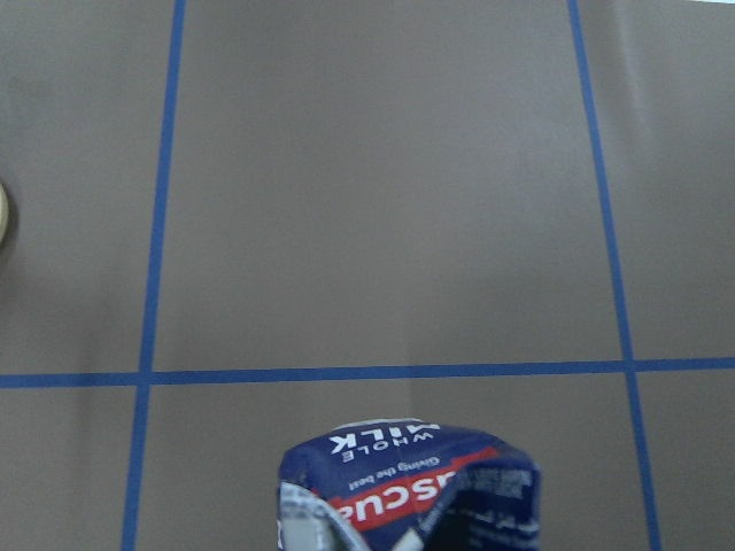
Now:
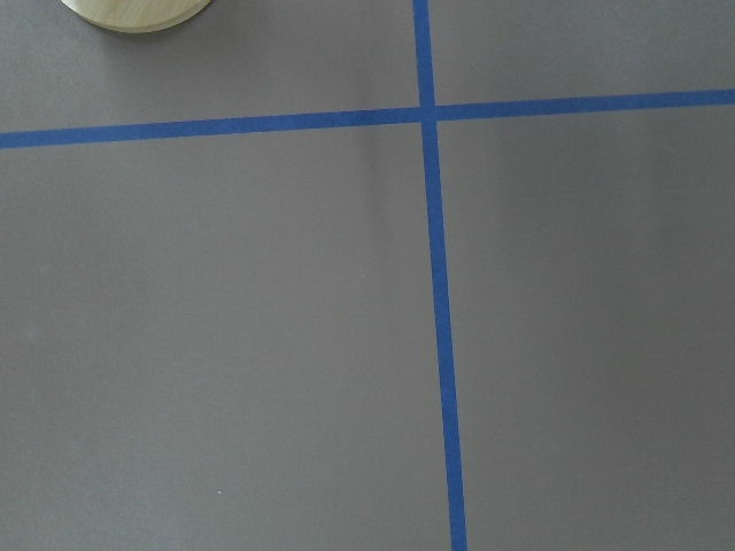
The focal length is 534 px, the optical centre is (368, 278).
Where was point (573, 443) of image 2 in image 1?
out of view
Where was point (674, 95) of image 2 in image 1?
[356, 370]
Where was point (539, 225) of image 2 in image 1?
[231, 481]
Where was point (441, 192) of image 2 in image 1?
[146, 448]
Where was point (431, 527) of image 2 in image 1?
out of view
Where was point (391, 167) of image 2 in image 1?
[103, 424]
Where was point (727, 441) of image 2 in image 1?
out of view
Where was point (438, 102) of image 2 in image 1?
[154, 369]
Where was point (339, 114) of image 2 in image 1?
[64, 375]
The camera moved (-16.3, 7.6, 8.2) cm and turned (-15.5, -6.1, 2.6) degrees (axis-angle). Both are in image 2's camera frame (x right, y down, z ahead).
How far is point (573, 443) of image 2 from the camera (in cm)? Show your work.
Match in image 1: out of view, so can't triangulate
Depth by eye: about 34.7 cm
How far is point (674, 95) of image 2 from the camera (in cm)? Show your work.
Match in image 1: (356, 370)
Lens distortion: small
Without the rotation = (356, 370) rotated by (15.5, 6.1, -2.6) degrees = (414, 224)
Disparity in x = 414 - 674 = -260 px
Pixels from centre = 414 - 368 = 46 px
Depth = (focal length * move right - pixels from centre * move ahead) / disparity = (534 * (-16.3) - 46 * 8.2) / (-260) = (-8704.2 - 377.2) / (-260) = -9081.4 / (-260) = 34.9 cm
